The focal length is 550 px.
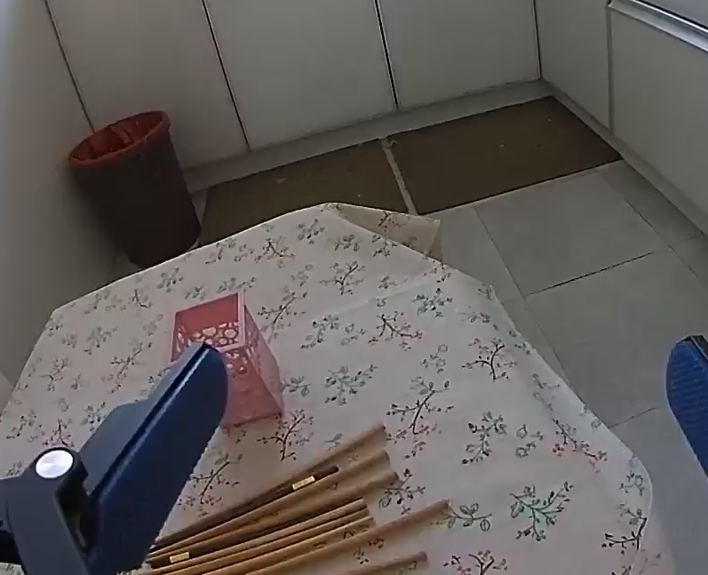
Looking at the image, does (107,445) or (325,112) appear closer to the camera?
(107,445)

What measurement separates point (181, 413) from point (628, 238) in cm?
98.8

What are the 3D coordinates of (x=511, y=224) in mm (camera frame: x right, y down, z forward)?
(308, -121, 1041)

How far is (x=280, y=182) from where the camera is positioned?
138.6 centimetres

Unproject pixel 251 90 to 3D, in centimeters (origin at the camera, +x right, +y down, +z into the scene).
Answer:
(-26.5, -47.6, 128.3)

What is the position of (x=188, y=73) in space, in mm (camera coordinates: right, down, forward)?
(-421, -502, 1229)

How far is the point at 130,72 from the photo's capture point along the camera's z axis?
1207 millimetres

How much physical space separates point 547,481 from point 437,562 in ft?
0.344

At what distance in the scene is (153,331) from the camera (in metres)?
0.645

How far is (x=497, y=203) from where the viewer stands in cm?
110.3

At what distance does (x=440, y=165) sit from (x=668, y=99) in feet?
1.927

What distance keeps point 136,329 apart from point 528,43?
116.5cm

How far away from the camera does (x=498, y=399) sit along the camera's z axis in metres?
0.459

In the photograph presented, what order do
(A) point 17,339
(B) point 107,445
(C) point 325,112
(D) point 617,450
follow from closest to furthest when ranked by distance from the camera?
(B) point 107,445 < (D) point 617,450 < (A) point 17,339 < (C) point 325,112

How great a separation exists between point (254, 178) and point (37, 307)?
697 mm

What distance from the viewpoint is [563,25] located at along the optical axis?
107.8 cm

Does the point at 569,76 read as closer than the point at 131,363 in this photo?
No

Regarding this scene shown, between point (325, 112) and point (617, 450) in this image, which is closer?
point (617, 450)

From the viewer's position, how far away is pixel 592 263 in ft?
2.960

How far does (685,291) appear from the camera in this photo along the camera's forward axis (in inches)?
30.99

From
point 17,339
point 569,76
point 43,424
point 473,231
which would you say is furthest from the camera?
point 569,76

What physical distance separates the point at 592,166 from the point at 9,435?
1.193 metres

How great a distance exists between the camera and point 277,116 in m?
1.337
